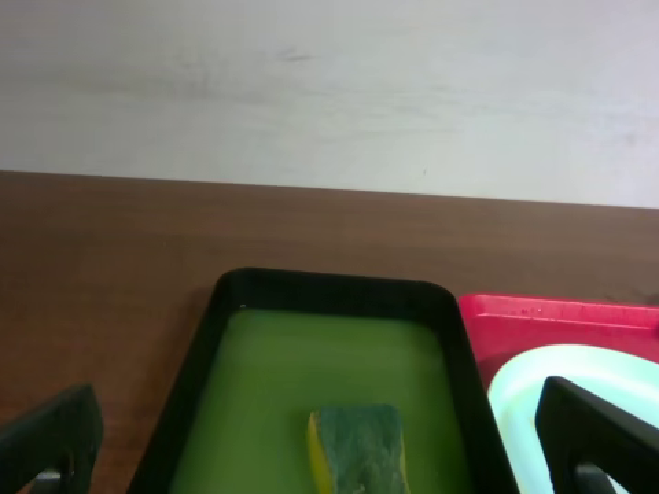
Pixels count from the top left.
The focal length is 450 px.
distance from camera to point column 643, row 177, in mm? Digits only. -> 619
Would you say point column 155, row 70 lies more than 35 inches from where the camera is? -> no
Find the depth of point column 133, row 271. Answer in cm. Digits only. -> 41.7
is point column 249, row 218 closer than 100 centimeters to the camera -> yes
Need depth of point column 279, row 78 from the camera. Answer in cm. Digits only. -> 55.4
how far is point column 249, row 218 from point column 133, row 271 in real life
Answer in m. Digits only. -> 0.152
